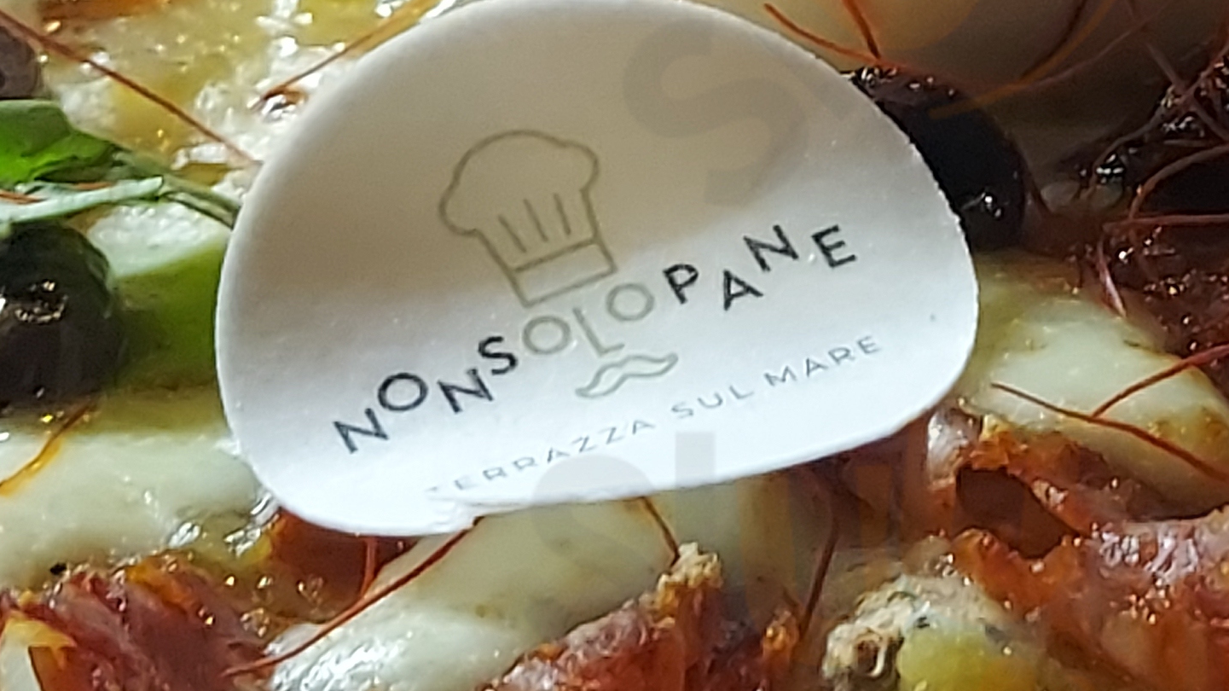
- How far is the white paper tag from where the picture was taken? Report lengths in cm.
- 29.4 cm
